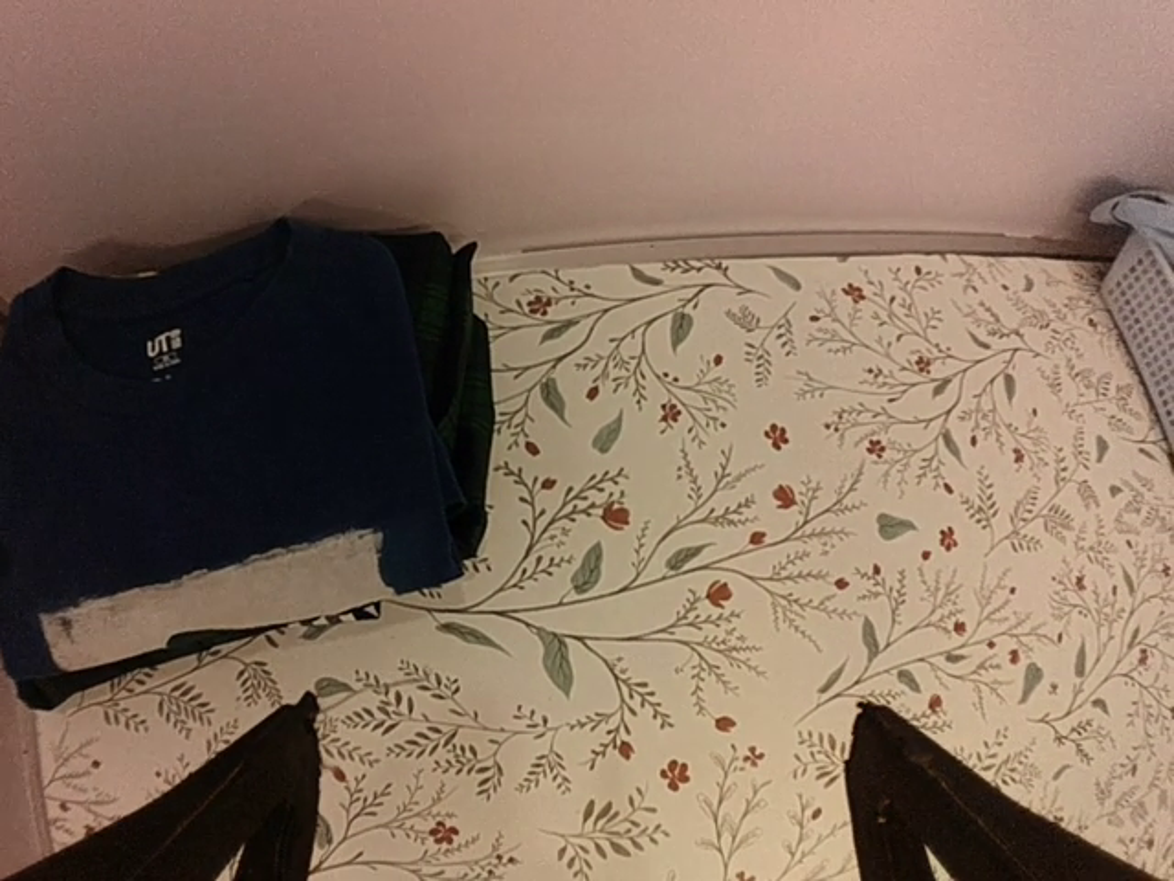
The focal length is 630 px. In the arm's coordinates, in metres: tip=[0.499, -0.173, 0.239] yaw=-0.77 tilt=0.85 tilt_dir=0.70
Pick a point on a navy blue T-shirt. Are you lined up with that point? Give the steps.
Navy blue T-shirt: pixel (217, 412)
Going straight down, the gripper lands at: (536, 702)
Gap right in the image ≈ -0.155 m
Gap up in the image ≈ 0.120 m
Image right, in the arm's axes = (cos(yaw), sin(yaw)) = (cos(-0.77), sin(-0.77)) = (0.718, -0.696)
Image up, in the arm's axes = (-sin(yaw), cos(yaw)) = (0.696, 0.718)
Move = gap right * image right + gap up * image up = -0.155 * (0.718, -0.696) + 0.120 * (0.696, 0.718) = (-0.028, 0.194) m
Target = tip + move = (0.499, -0.173) + (-0.028, 0.194) = (0.471, 0.021) m
Distance to move = sqrt((-0.028)^2 + 0.194^2) = 0.196 m
Lined up (within 0.02 m)? 0.196 >= 0.02, so no
